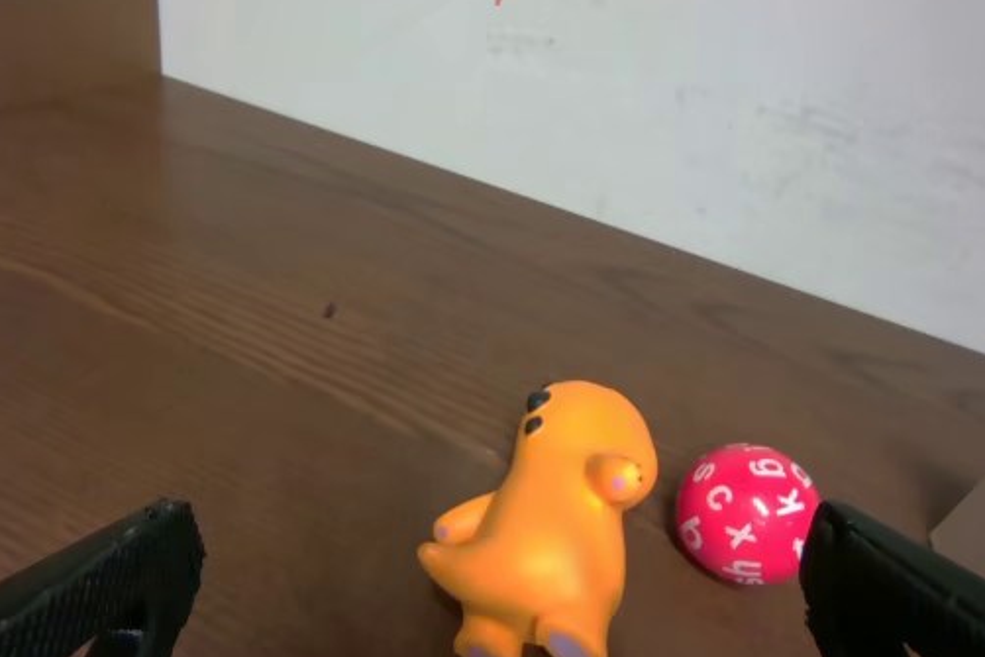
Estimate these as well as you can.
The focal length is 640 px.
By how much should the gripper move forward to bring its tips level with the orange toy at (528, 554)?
91 millimetres

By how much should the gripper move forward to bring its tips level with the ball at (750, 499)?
146 millimetres

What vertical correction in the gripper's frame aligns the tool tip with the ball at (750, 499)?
127 millimetres down

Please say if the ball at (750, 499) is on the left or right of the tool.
right

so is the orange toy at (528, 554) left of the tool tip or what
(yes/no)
no

